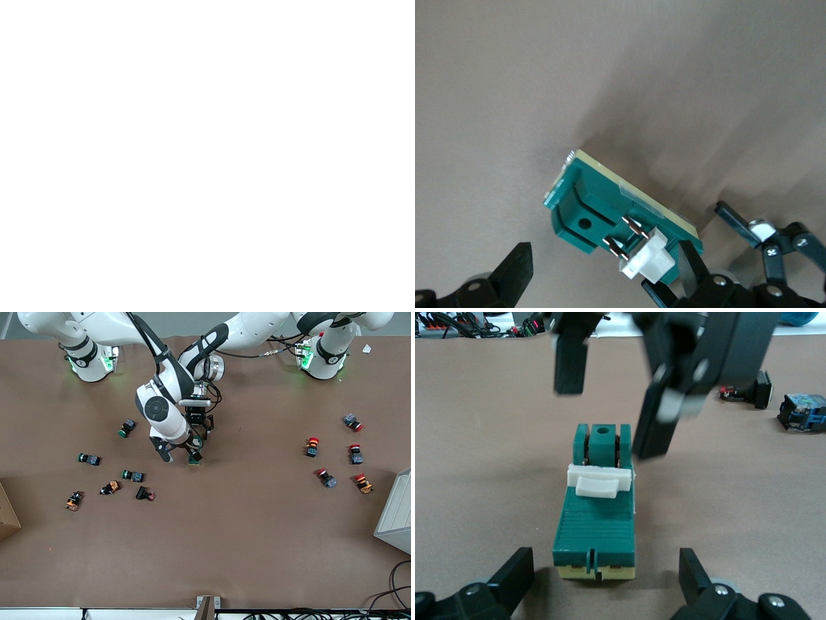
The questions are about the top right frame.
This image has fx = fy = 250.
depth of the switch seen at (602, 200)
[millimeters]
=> It's about 149 mm away.
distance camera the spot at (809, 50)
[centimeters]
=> The camera is 16.0 cm from the spot at (809, 50).
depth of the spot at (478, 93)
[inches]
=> 6.9 in or so.
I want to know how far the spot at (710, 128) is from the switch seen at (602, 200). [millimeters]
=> 94 mm
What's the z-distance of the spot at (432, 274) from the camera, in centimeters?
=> Maybe 23.0 cm.
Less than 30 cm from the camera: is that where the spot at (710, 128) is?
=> yes
